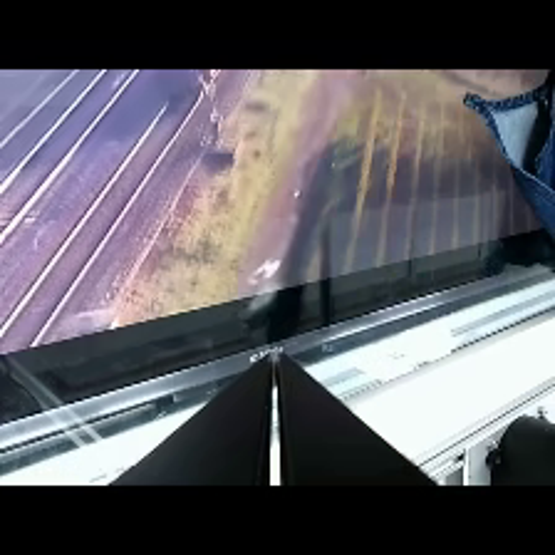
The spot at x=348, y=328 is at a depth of 44.0 centimetres.
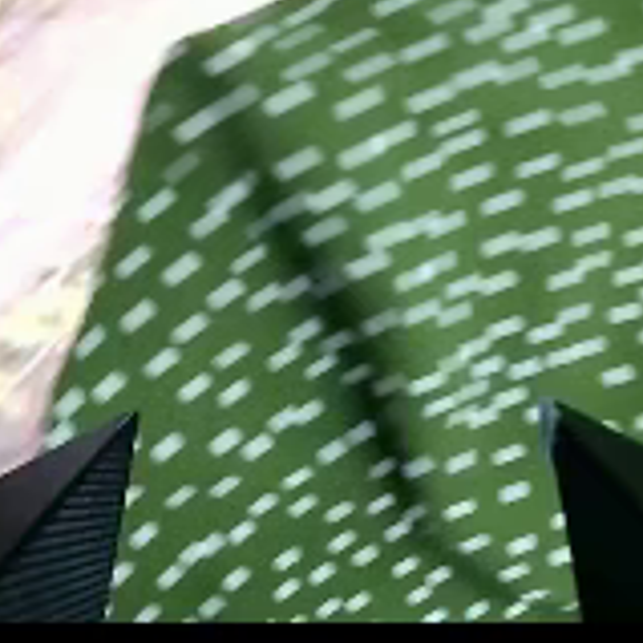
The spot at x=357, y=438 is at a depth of 30.8 centimetres.
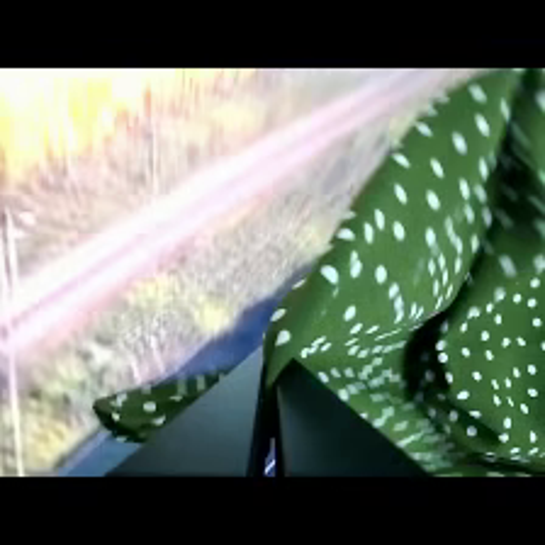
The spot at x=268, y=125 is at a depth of 33.1 centimetres.
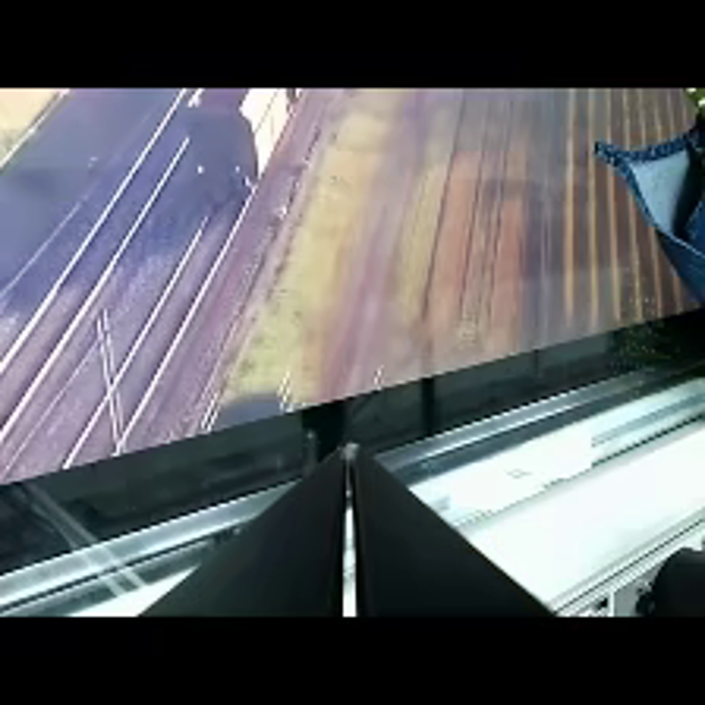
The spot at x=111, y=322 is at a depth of 30.7 centimetres.
